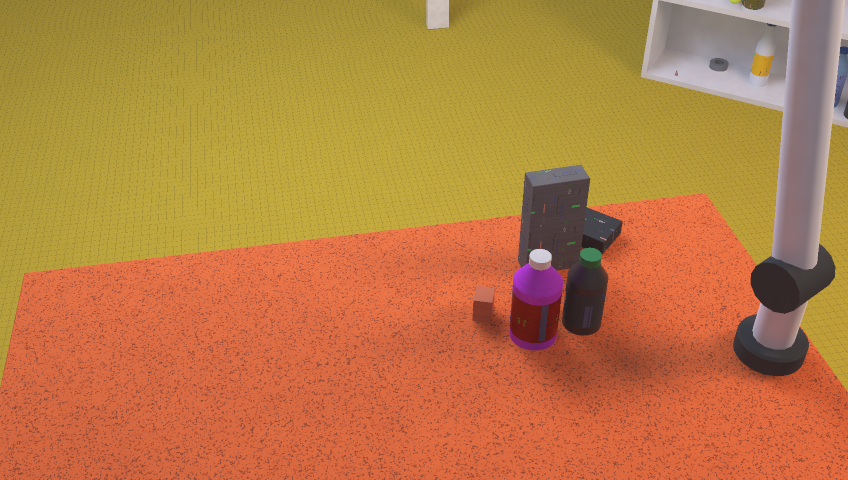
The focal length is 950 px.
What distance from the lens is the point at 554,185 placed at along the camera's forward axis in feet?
4.538

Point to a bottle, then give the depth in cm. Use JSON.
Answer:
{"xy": [585, 294], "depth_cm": 133.0}

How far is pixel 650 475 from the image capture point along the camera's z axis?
46.74 inches

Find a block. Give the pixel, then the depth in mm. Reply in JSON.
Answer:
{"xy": [483, 304], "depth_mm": 1380}

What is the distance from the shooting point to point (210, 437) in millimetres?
1234

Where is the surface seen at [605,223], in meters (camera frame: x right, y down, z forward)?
(0.296, -0.027, 1.543)

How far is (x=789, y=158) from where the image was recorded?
1157mm

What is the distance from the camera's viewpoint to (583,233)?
1.522 m

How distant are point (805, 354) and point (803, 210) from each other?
0.787ft

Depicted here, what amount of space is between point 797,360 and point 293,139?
6.460 ft

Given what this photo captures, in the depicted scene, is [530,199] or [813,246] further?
[530,199]

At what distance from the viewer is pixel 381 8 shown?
3704 mm

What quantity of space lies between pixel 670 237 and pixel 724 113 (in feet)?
5.542

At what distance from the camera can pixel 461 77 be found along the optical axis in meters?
3.279

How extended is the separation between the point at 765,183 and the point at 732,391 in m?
1.643

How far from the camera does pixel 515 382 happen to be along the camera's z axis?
1.309m

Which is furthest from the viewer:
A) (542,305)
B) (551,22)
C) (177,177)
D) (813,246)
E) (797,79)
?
(551,22)

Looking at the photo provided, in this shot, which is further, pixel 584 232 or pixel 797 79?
pixel 584 232

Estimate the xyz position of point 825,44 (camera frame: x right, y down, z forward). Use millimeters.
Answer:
(454, -221, 1071)
